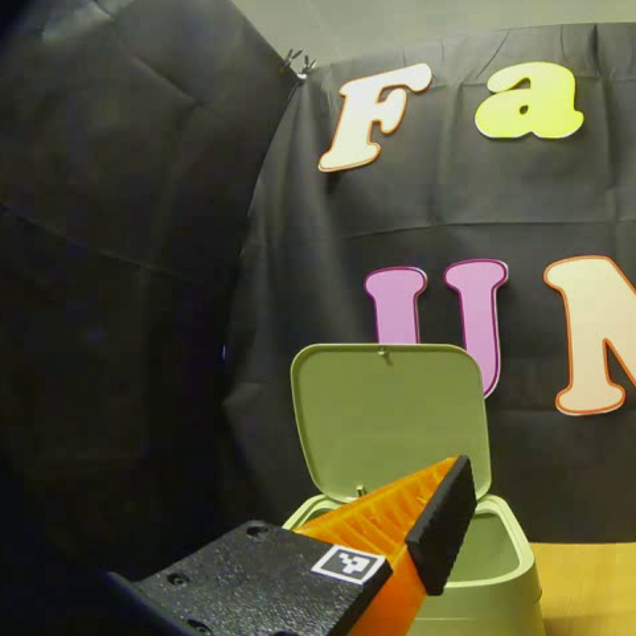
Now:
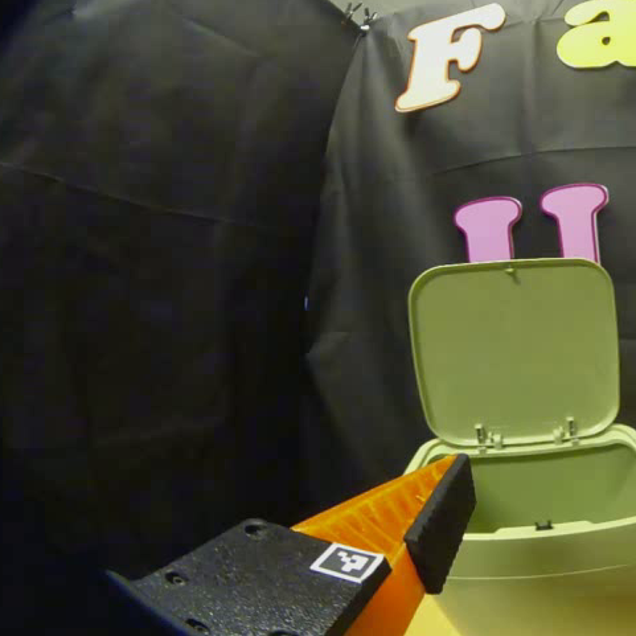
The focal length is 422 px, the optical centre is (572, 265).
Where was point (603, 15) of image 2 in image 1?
[525, 81]
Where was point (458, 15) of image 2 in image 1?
[387, 73]
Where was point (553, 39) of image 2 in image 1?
[473, 105]
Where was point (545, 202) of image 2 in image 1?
[449, 276]
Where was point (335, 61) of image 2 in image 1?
[269, 110]
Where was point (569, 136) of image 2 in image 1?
[476, 209]
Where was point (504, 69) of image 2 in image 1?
[423, 134]
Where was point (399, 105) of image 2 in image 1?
[322, 164]
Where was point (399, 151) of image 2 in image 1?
[319, 210]
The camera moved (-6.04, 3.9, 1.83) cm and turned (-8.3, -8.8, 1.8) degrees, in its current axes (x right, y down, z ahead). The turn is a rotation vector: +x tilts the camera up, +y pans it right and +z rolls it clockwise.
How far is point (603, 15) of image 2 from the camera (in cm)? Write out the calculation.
Match in image 1: (525, 81)
Lens distortion: too large to triangulate
Depth ~ 76.5 cm
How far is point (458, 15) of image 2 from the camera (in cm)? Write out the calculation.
Match in image 1: (387, 73)
Lens distortion: too large to triangulate
Depth ~ 84.0 cm
